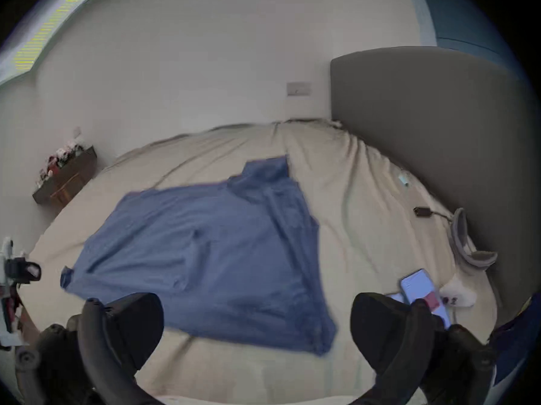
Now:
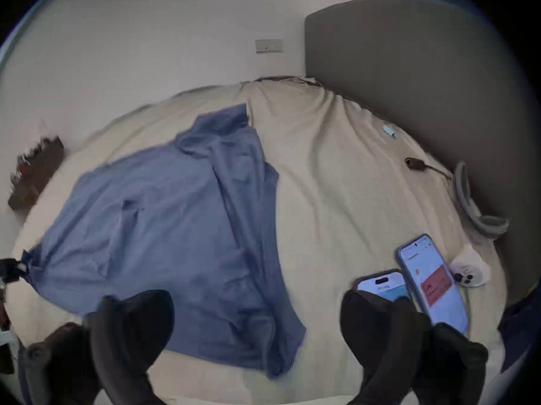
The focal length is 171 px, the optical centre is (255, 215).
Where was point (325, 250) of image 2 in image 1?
[350, 278]
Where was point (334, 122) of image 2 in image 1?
[359, 174]
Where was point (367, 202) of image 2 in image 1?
[380, 245]
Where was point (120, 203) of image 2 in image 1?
[189, 231]
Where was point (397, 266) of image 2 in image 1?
[399, 290]
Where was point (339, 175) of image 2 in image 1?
[361, 224]
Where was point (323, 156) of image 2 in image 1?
[350, 209]
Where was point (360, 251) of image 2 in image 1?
[373, 279]
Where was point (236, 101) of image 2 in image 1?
[275, 148]
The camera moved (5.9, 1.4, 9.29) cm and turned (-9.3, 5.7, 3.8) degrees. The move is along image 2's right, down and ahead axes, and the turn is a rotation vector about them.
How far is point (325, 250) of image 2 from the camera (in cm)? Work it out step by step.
Match in image 1: (350, 278)
Lens distortion: too large to triangulate
Depth ≈ 16.9 cm
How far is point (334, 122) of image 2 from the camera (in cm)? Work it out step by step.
Match in image 1: (359, 174)
Lens distortion: too large to triangulate
Depth ≈ 35.3 cm
